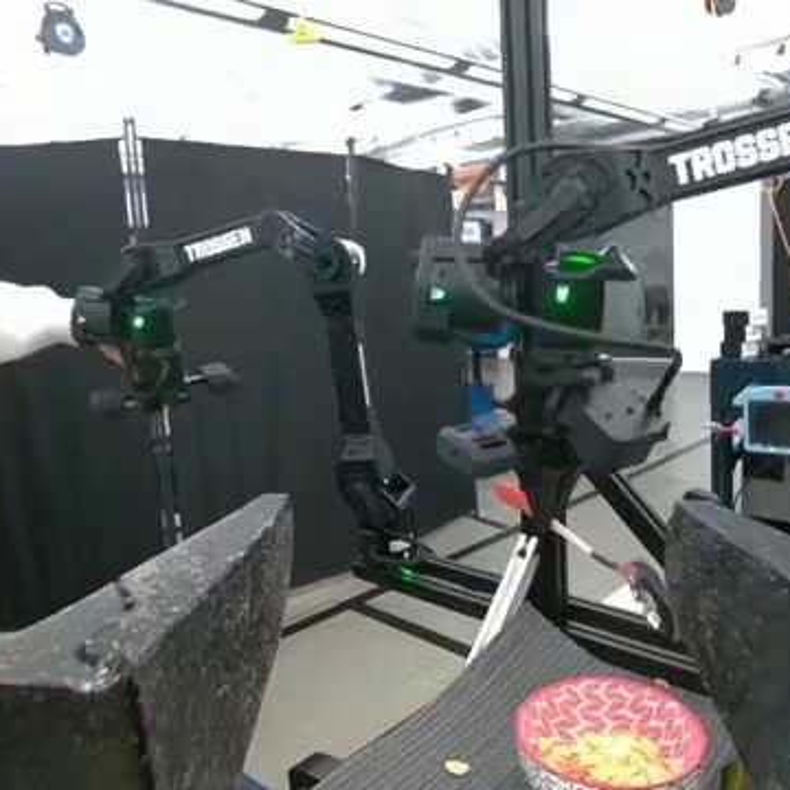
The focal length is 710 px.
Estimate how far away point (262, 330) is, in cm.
263.7
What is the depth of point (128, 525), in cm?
246.4
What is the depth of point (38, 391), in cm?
233.5
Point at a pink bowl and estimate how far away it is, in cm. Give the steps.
Location: (584, 705)
Edge pixels: (516, 732), (705, 732)
Size in the image = 705 - 516 = 189 px
Real size ≈ 11.9 cm
Distance = focal length × real size / size in the image = 710 × 11.9 / 189 = 44.7 cm
